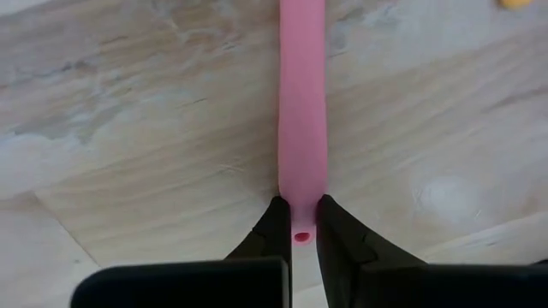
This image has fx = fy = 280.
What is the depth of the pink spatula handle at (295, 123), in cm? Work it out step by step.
Actual span ≈ 1.6 cm
Endpoints: (278, 123), (326, 123)
Span in the image = 326 - 278 = 48 px
Depth = focal length × actual span / span in the image = 280 × 1.6 / 48 = 9.3 cm
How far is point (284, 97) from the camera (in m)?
0.091
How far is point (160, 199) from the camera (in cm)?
10.6
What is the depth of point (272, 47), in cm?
8.9
